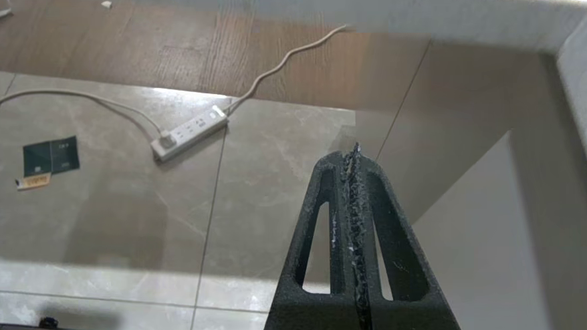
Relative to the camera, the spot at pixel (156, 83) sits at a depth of 129.3 centimetres.
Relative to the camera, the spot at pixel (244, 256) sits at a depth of 102.4 centimetres.
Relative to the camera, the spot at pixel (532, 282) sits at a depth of 30.2 centimetres.
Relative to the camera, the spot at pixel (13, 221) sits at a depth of 102.5 centimetres.
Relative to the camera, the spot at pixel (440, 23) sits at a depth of 25.5 centimetres.
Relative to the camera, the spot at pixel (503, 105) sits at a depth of 36.7 centimetres.
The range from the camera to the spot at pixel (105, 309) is 93.4 centimetres.
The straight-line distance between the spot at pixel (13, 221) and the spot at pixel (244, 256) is 55.2 centimetres.
